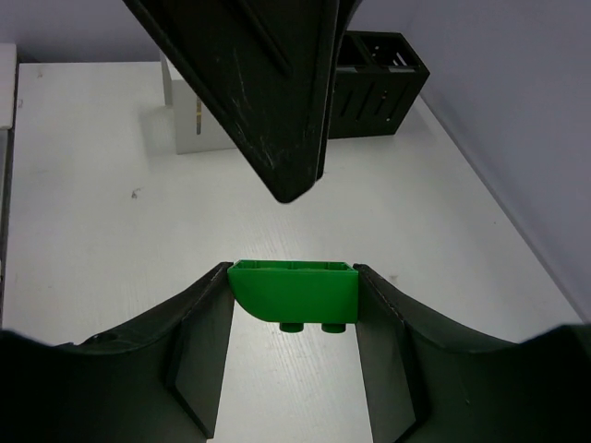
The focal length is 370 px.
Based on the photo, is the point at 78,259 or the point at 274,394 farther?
the point at 78,259

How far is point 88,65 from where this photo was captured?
587 mm

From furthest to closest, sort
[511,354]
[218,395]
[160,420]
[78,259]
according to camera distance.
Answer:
1. [78,259]
2. [218,395]
3. [160,420]
4. [511,354]

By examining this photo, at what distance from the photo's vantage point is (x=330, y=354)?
40.8 centimetres

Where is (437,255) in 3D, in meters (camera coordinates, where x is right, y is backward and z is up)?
(0.208, -0.520, -0.050)

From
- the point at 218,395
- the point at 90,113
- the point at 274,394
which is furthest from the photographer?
the point at 90,113

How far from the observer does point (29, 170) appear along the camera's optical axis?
0.458m

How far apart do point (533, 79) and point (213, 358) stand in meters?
0.656

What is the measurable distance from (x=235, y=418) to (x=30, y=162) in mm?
405

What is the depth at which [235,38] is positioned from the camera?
99mm

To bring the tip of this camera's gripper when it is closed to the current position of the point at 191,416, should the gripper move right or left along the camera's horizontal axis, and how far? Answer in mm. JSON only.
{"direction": "left", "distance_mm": 25}

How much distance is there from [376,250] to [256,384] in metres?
0.236

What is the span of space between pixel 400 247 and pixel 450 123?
36.0 cm

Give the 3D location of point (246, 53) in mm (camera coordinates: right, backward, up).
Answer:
(-13, -100, 46)

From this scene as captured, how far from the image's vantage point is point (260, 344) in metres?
0.399

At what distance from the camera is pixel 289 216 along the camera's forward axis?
19.81 inches

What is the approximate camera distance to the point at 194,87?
0.104m

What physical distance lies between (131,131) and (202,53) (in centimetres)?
48.5

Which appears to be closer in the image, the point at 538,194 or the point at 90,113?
the point at 90,113

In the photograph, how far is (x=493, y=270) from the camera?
0.526 m

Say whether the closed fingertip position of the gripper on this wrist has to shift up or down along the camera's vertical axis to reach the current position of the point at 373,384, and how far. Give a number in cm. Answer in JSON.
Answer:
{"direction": "down", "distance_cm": 2.9}

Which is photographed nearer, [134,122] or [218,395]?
[218,395]

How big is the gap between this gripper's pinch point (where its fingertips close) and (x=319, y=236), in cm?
34.8

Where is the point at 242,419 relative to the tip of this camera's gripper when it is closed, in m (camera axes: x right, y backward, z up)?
(-0.049, -0.205, -0.175)

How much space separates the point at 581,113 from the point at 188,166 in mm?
558

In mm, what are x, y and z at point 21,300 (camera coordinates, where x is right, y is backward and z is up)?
(-280, -372, -83)

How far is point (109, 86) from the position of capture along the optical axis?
1.873 feet
